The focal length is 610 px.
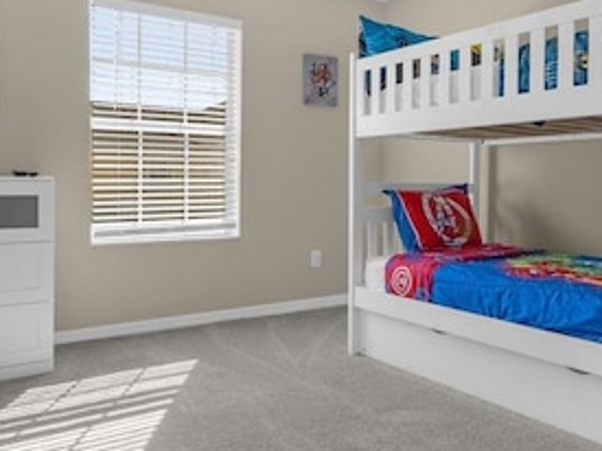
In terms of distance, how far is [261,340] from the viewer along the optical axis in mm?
3712

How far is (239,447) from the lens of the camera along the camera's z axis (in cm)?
229

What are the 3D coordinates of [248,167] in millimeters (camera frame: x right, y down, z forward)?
(-349, -411, 4269)

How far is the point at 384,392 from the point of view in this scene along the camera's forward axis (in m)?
2.80

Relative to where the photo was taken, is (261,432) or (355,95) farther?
(355,95)

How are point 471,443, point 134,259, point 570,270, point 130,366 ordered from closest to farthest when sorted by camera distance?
point 471,443 < point 570,270 < point 130,366 < point 134,259

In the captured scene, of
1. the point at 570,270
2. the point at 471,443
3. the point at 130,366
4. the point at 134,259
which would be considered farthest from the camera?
the point at 134,259

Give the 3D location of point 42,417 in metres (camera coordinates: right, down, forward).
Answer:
(-1.05, 0.78, 2.63)

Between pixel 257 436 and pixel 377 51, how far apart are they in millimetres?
2021

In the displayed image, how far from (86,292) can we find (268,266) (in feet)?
4.04

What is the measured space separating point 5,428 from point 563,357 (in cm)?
217

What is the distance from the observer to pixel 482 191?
398 cm

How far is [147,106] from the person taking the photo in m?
3.91

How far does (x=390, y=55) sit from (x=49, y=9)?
1.96 m

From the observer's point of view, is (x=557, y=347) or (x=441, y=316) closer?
(x=557, y=347)

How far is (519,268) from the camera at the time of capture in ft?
8.97

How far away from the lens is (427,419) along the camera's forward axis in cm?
250

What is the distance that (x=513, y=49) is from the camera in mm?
2447

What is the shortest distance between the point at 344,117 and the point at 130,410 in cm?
277

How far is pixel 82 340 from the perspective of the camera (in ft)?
12.2

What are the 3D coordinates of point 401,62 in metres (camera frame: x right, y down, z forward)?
(0.52, -0.84, 3.06)

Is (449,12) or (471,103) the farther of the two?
(449,12)

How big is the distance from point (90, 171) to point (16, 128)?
1.52ft
